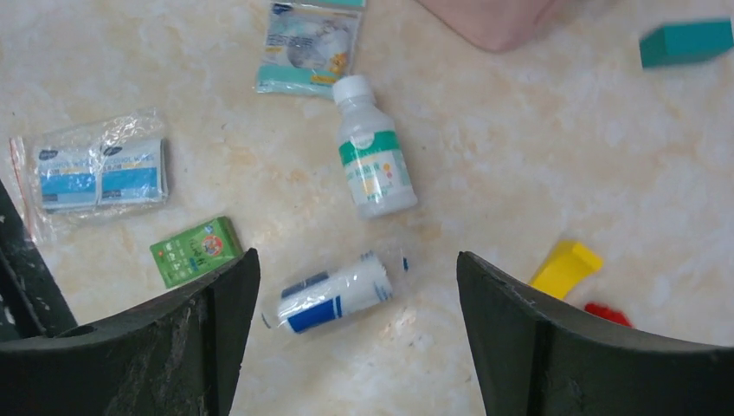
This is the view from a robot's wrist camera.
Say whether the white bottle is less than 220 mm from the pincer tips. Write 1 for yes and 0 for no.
1

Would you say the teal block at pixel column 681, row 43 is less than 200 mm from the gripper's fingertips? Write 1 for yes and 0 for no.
0

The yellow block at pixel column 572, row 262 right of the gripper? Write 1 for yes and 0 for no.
1

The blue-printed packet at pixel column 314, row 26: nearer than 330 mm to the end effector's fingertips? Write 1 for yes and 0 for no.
1

